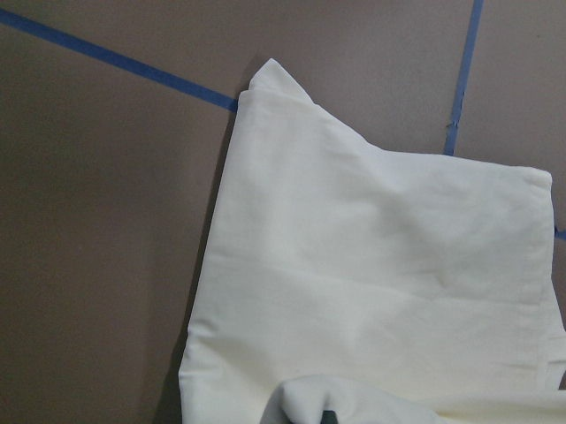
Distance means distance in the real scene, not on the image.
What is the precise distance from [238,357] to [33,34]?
27.6cm

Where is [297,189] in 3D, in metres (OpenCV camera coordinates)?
(0.011, -0.020, 0.323)

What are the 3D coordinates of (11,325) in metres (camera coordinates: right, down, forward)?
(-0.180, 0.073, 0.270)

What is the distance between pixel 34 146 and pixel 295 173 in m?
0.19

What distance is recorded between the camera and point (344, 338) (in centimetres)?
31.9

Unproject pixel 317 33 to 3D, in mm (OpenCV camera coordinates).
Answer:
(29, -155, 351)

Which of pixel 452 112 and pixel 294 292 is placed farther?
pixel 452 112

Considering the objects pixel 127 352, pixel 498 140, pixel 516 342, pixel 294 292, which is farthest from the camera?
pixel 498 140

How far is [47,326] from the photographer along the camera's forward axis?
275mm

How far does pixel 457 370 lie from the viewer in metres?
0.34

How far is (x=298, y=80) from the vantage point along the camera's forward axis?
342 millimetres

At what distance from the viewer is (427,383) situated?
33.2cm

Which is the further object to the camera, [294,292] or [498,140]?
[498,140]

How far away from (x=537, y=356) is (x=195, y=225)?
316mm

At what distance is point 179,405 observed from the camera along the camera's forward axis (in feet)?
0.95

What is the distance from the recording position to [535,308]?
14.34 inches

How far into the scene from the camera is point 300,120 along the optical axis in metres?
0.33

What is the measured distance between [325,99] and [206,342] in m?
0.21

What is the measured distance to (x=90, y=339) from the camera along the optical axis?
0.28 meters

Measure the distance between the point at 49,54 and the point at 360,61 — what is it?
0.802 feet

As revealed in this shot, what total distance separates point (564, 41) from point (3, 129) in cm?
51.8

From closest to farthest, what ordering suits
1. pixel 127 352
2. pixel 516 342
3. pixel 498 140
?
pixel 127 352 → pixel 516 342 → pixel 498 140

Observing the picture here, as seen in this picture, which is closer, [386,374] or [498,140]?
[386,374]
